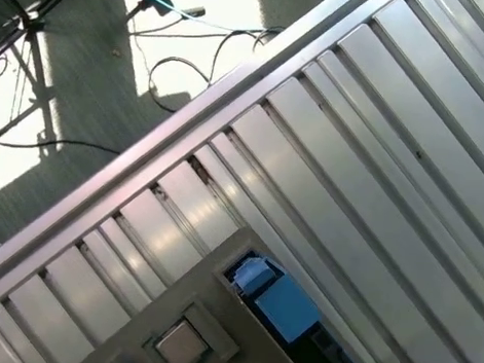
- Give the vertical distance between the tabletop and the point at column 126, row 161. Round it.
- Approximately 0 in.
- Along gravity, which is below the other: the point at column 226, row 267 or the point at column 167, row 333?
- The point at column 167, row 333.
